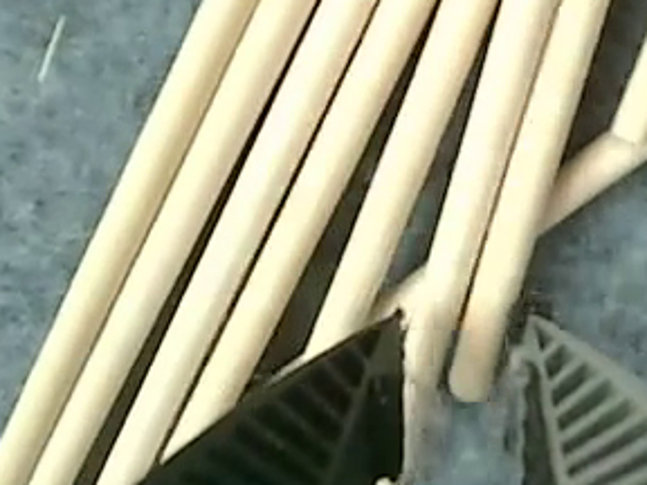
depth of the surface at <99, 19>:
0.13 m
Euclidean the surface at <261, 456>–the surface at <5, 423>:
0.07 m
the surface at <5, 423> z distance from camera:
0.16 m
